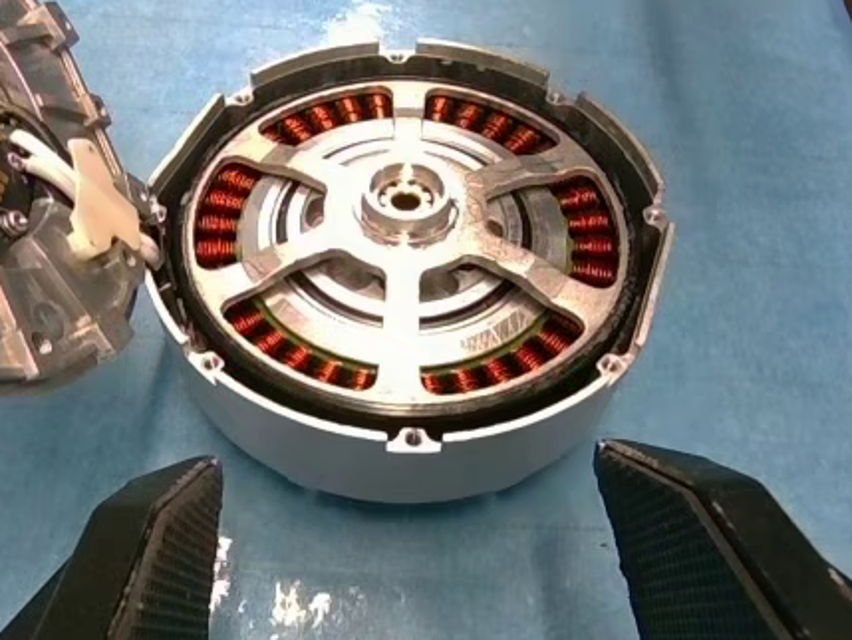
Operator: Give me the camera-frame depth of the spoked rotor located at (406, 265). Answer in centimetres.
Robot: approx. 12.7 centimetres
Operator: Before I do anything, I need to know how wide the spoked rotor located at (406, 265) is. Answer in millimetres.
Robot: approx. 80 millimetres
